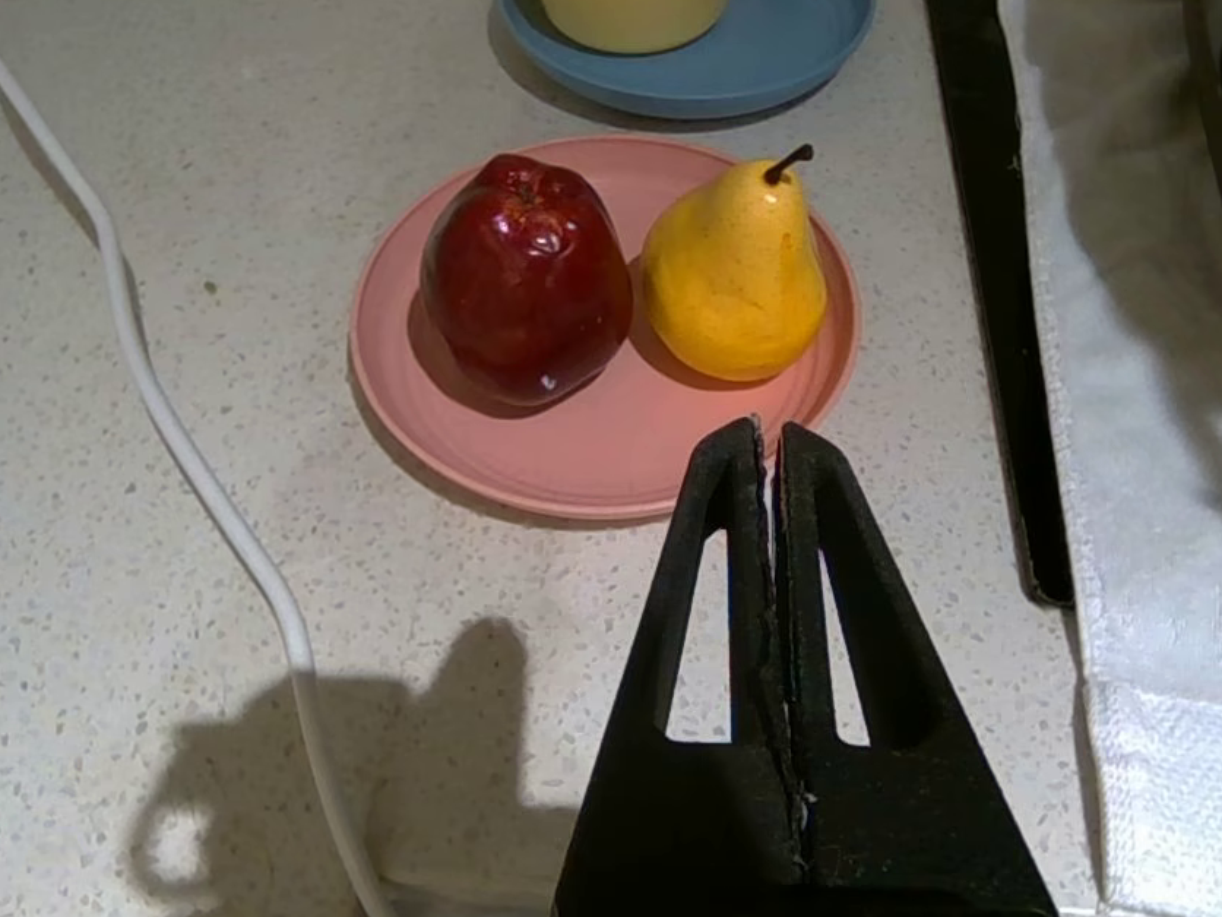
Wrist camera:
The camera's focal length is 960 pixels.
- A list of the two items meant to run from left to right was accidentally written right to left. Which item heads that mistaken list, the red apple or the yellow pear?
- the yellow pear
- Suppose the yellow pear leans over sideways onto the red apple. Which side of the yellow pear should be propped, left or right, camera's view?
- left
